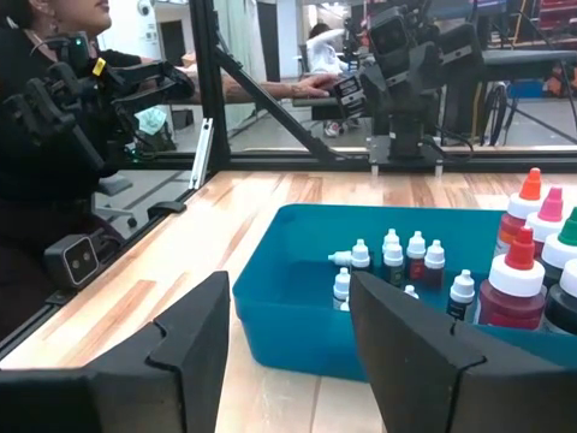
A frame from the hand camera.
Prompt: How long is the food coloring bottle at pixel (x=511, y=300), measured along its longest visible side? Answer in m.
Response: Approx. 0.056 meters

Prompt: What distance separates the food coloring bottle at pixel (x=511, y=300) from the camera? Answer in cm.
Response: Approx. 23.5 centimeters

